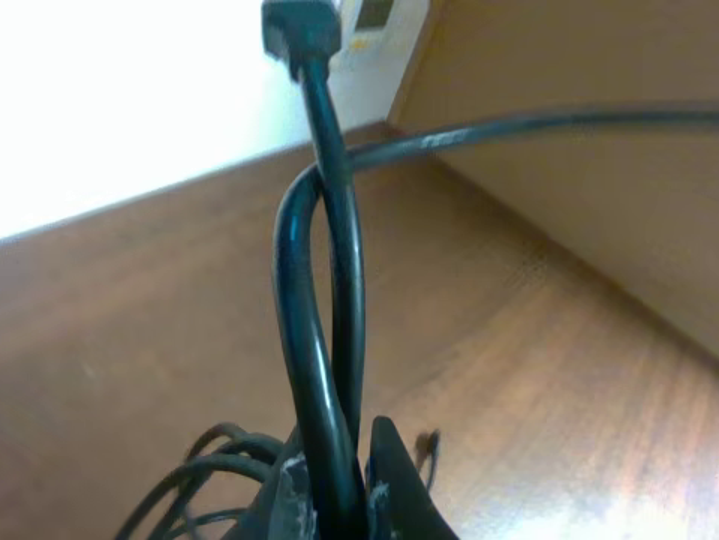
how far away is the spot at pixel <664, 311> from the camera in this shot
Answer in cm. 79.1
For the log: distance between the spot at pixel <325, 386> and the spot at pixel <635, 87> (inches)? 31.2
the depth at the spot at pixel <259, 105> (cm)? 68.6
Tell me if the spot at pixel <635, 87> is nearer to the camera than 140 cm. Yes.
